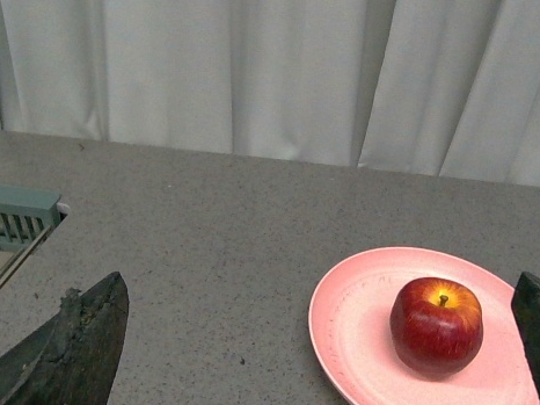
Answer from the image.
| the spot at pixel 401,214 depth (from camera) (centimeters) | 62 |
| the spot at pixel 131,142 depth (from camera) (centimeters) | 75 |
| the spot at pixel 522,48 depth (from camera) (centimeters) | 59 |
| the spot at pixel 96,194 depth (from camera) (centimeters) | 63 |
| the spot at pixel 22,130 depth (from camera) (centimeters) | 79 |
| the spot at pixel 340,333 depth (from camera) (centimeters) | 43 |
